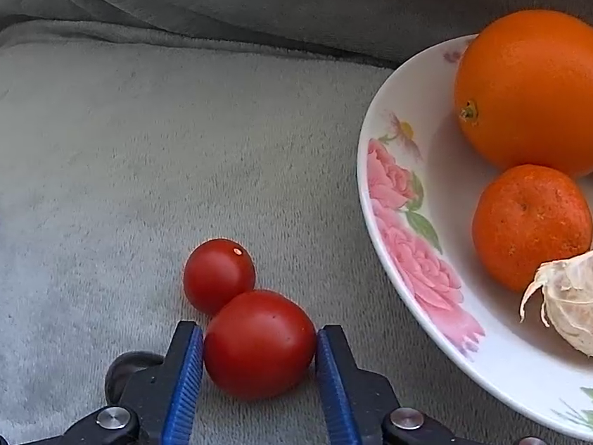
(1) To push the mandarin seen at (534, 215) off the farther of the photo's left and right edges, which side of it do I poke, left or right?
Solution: right
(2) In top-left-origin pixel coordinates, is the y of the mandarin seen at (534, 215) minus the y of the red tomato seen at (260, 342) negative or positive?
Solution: negative
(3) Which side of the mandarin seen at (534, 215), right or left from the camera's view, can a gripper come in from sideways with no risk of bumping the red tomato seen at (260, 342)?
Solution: right
